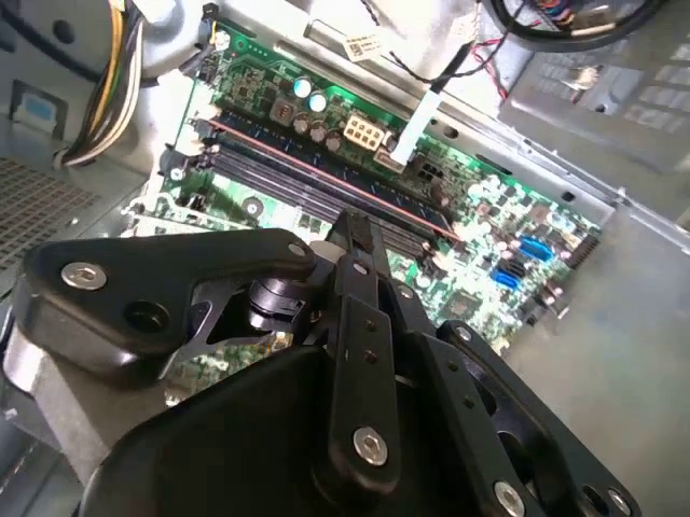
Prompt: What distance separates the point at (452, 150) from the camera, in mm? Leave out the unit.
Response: 230

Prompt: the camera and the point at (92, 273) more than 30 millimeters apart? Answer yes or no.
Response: Yes

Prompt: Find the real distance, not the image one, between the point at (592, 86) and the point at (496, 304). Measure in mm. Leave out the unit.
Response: 153

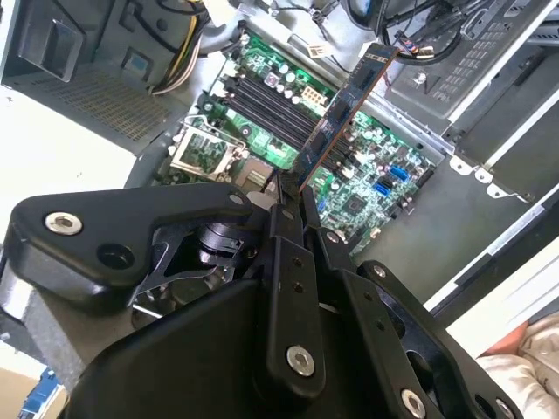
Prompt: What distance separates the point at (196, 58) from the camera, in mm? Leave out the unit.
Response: 327

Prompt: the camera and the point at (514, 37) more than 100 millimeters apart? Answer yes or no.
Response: Yes

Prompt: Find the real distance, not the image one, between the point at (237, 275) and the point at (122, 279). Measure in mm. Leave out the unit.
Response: 47

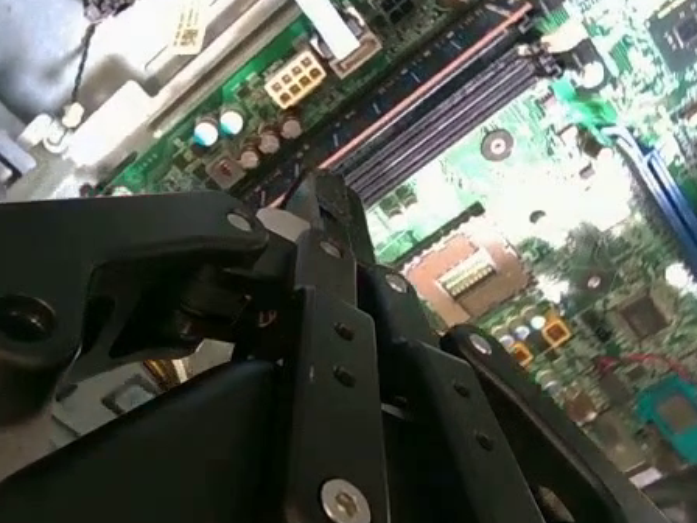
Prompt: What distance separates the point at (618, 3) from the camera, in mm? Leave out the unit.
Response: 206

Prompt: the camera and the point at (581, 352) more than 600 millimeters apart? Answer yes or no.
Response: No

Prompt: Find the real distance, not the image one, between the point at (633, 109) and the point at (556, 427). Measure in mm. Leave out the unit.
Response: 159

